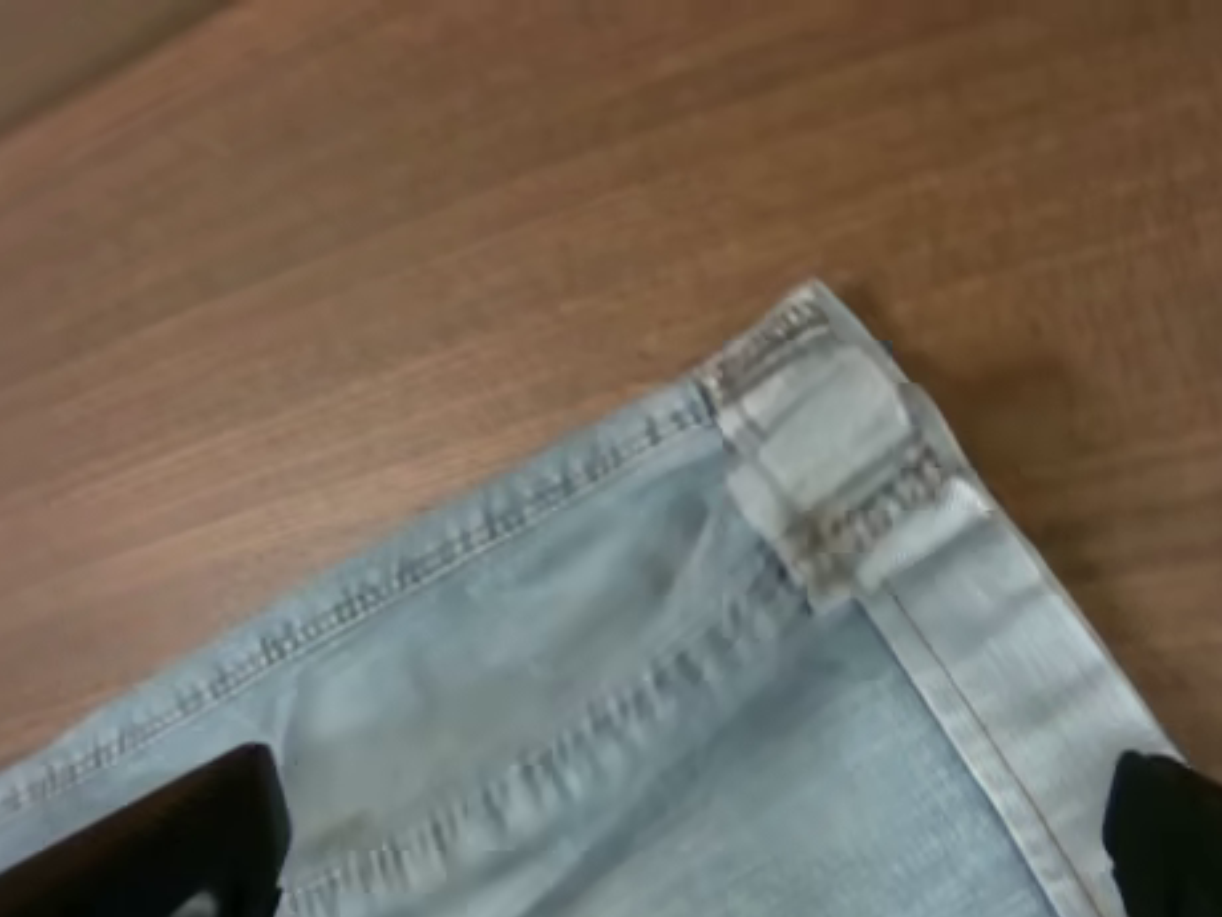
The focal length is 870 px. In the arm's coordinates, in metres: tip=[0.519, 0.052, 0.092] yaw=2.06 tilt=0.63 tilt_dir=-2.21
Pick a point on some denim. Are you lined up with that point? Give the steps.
Denim: at (702, 705)
Going straight down, the gripper lands at: (854, 692)
Error right in the picture ≈ -0.035 m
Error up in the picture ≈ -0.004 m
Picture right, in the arm's axes = (cos(yaw), sin(yaw)) = (cos(2.06), sin(2.06)) = (-0.470, 0.883)
Picture up, in the arm's axes = (-sin(yaw), cos(yaw)) = (-0.883, -0.470)
Move = error right · picture right + error up · picture up = -0.035 · (-0.470, 0.883) + (-0.004) · (-0.883, -0.470) = (0.020, -0.029) m
Goal = tip + move = (0.519, 0.052) + (0.020, -0.029) = (0.539, 0.023) m
Length of the move = √(0.020² + (-0.029)²) = 0.035 m
Lined up (within 0.02 m)? 0.035 ≥ 0.02, so no
